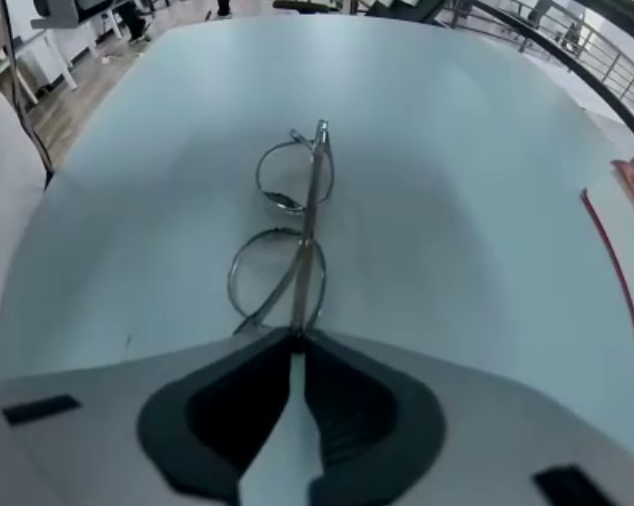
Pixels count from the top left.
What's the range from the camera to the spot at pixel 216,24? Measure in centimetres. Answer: 30.6 centimetres
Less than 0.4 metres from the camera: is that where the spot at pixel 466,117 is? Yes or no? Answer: yes
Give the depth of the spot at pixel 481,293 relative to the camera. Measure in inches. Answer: 5.7 inches
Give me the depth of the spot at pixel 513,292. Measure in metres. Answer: 0.145 metres
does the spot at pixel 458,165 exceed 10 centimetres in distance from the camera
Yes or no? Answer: yes
